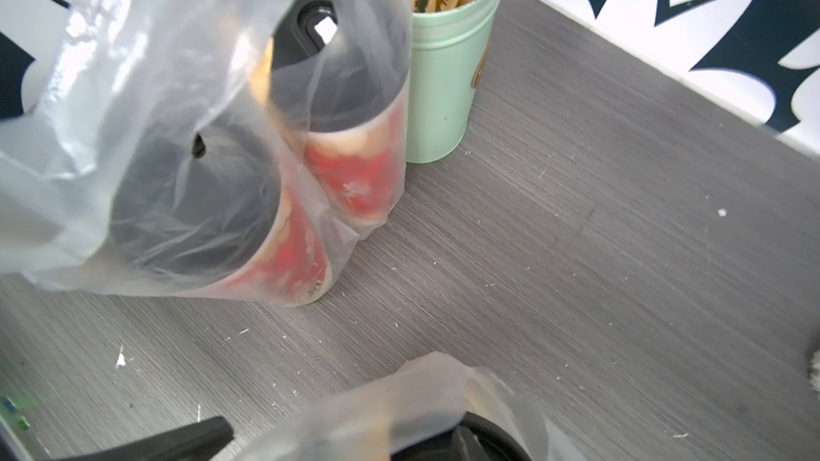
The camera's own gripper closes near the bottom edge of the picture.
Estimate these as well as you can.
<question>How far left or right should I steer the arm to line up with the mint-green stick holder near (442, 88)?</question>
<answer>The arm's lateral step to align the jaws with the mint-green stick holder near (442, 88) is 3.5 centimeters right.</answer>
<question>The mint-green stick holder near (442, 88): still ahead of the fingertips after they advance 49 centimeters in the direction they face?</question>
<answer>no</answer>
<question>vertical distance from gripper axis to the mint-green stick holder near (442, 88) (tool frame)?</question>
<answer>In the tool frame, the up-or-down offset from the tool line to the mint-green stick holder near (442, 88) is 9.9 centimeters up.</answer>
